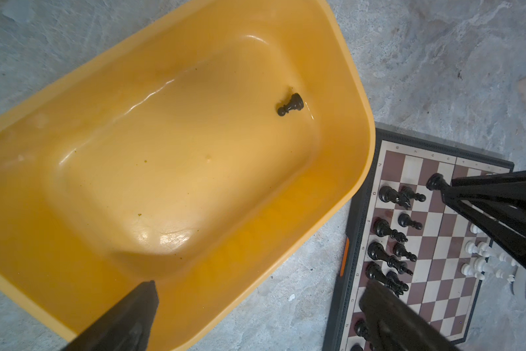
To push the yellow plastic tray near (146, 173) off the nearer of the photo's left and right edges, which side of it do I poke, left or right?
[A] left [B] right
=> B
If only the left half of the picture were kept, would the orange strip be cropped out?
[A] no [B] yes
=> B
